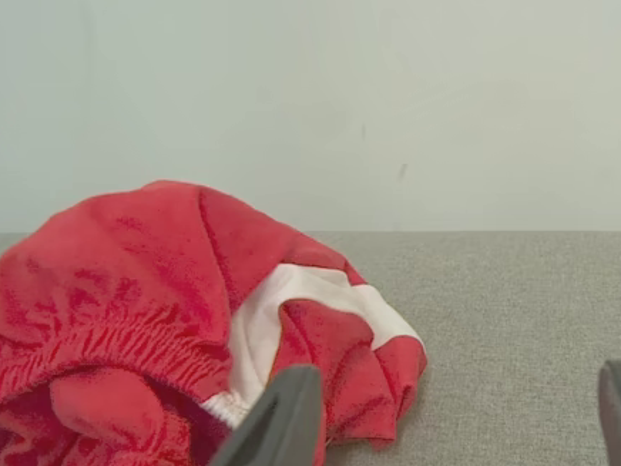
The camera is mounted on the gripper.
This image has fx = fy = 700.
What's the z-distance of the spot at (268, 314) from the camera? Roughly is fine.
25 centimeters

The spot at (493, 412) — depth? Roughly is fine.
27 centimeters

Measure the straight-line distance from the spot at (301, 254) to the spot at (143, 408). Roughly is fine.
10 centimeters

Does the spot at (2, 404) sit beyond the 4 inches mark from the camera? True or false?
true

